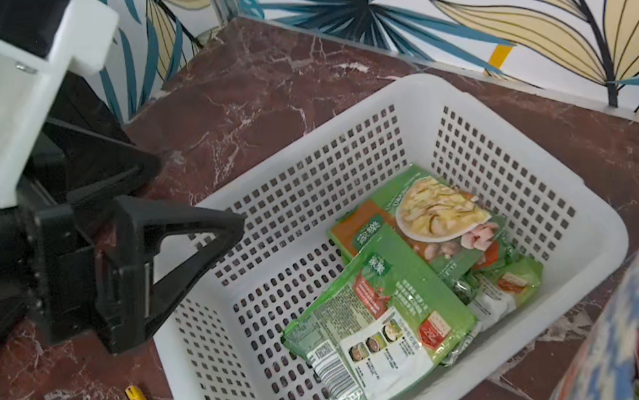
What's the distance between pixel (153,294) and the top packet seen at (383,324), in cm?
23.7
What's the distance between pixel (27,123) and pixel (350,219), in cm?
35.1
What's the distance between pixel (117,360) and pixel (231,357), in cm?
14.7
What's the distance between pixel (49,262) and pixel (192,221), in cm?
6.0
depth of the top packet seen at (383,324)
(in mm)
397
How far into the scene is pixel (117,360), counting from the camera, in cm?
47.2
